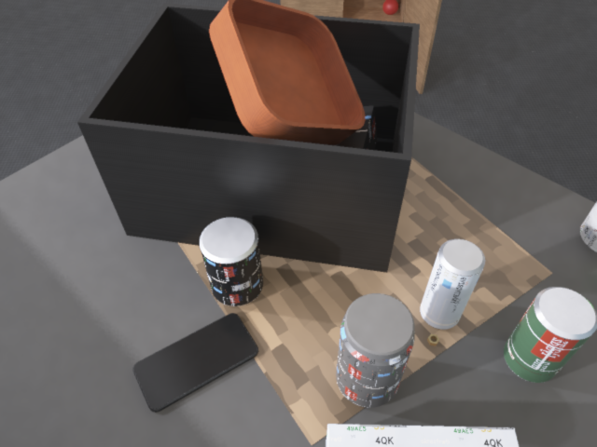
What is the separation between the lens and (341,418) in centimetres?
59.9

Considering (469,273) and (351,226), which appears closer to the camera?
(469,273)

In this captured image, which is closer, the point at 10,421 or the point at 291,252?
the point at 10,421

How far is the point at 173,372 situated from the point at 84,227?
0.991 feet

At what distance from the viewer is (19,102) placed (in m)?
2.482

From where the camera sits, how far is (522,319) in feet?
1.945

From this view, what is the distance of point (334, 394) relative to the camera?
61.8 centimetres

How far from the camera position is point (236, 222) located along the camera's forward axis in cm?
65.3

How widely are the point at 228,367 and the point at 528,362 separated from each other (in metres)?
0.361

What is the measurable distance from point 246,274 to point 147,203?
0.184m

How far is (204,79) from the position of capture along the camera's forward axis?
889 mm

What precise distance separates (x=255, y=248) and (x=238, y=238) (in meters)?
0.025

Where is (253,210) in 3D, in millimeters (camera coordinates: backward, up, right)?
(-681, 17, -61)

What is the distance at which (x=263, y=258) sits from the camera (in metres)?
0.751

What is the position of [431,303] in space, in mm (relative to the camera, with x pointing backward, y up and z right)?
(-641, -101, 168)

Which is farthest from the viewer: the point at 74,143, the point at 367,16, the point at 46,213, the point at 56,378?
the point at 367,16

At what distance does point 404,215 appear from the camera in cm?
80.1
